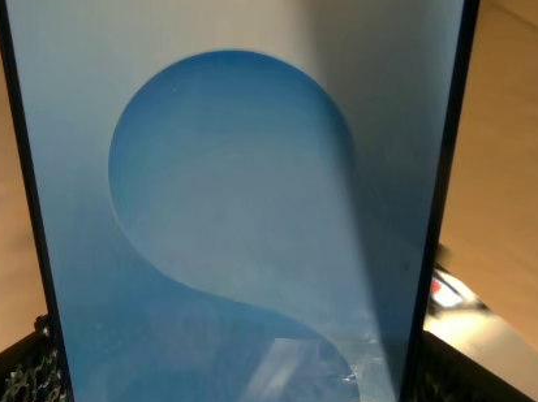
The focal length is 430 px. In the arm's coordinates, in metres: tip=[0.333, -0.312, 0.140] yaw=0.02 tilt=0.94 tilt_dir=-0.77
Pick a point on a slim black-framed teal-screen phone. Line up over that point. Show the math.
Slim black-framed teal-screen phone: pixel (237, 96)
Spot straight below the gripper: (231, 353)
Offset right in the image ≈ 0.025 m
Offset up in the image ≈ 0.045 m
Image right, in the arm's axes = (cos(yaw), sin(yaw)) = (cos(0.02), sin(0.02)) = (1.000, 0.020)
Image up, in the arm's axes = (-sin(yaw), cos(yaw)) = (-0.020, 1.000)
Move = offset right × image right + offset up × image up = 0.025 × (1.000, 0.020) + 0.045 × (-0.020, 1.000) = (0.024, 0.045) m
Goal = tip + move = (0.333, -0.312) + (0.024, 0.045) = (0.357, -0.267) m
Length of the move = √(0.024² + 0.045²) = 0.051 m
Lined up before moving (within 0.02 m)? 0.051 ≥ 0.02, so no
